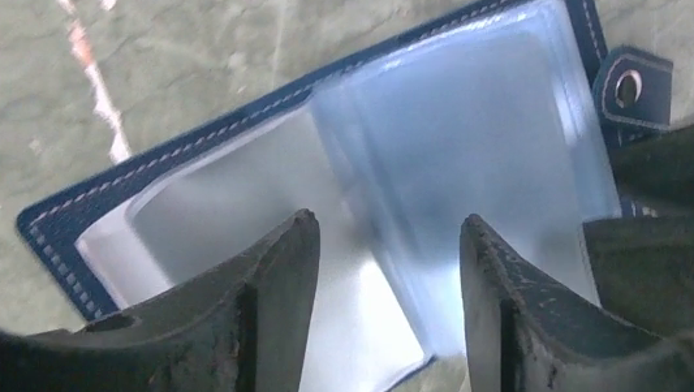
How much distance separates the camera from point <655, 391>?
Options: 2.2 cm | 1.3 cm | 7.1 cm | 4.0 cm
4.0 cm

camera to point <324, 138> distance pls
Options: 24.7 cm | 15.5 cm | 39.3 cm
15.5 cm

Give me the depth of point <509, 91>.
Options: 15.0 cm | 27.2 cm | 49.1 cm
15.0 cm

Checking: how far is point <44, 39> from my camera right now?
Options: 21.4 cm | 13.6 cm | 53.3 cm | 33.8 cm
13.6 cm

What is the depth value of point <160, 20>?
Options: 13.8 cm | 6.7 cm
13.8 cm

